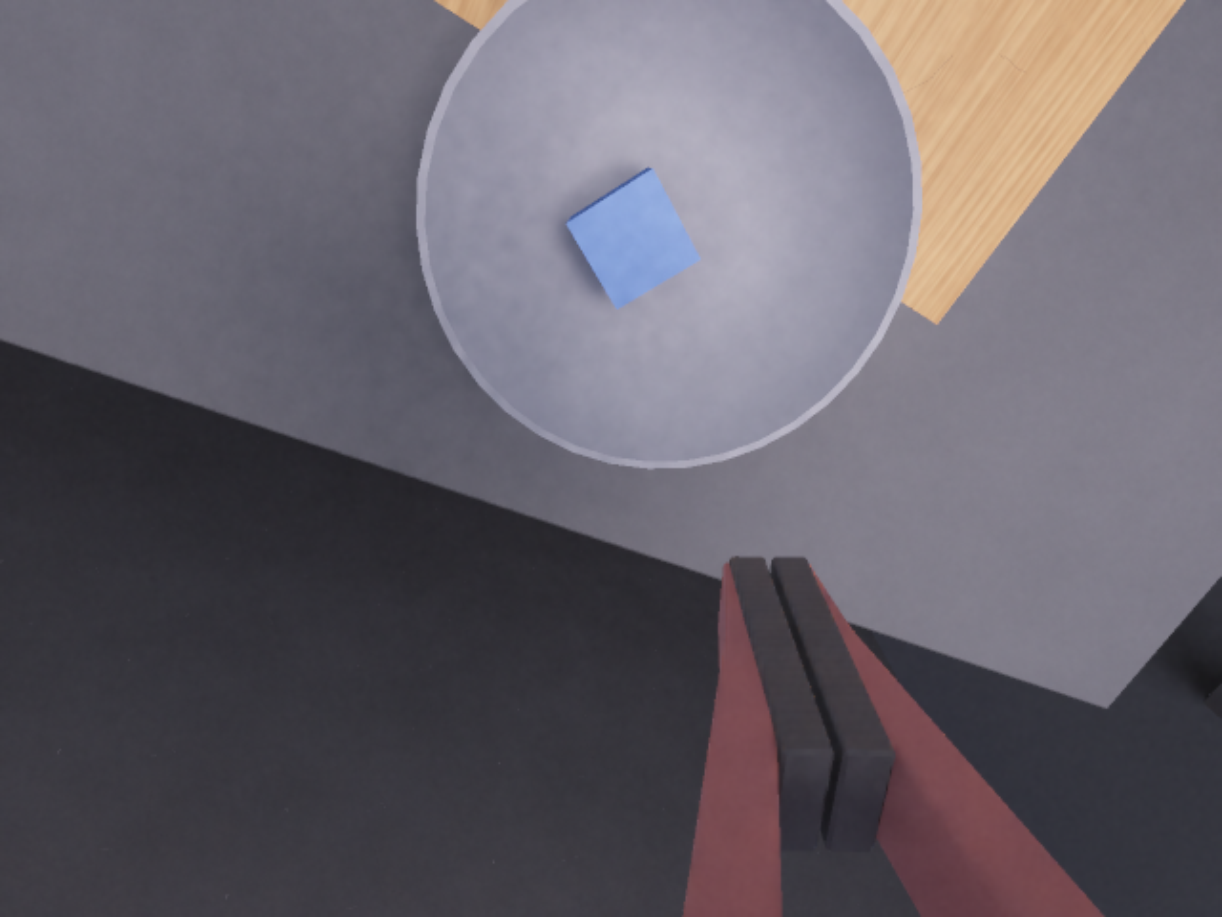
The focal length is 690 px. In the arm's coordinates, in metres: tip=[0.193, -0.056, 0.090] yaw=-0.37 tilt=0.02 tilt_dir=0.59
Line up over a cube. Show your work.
Cube: at (632, 237)
Going straight down, the gripper lands at: (671, 341)
Gap right in the picture ≈ -0.019 m
Gap up in the picture ≈ 0.045 m
Picture right, in the arm's axes = (cos(yaw), sin(yaw)) = (cos(-0.37), sin(-0.37)) = (0.932, -0.362)
Picture up, in the arm's axes = (-sin(yaw), cos(yaw)) = (0.362, 0.932)
Move = gap right * picture right + gap up * picture up = -0.019 * (0.932, -0.362) + 0.045 * (0.362, 0.932) = (-0.001, 0.049) m
New position = tip + move = (0.193, -0.056) + (-0.001, 0.049) = (0.192, -0.007) m
Distance to move = sqrt((-0.001)^2 + 0.049^2) = 0.049 m
Lined up before the move (within 0.02 m)? 0.049 >= 0.02, so no
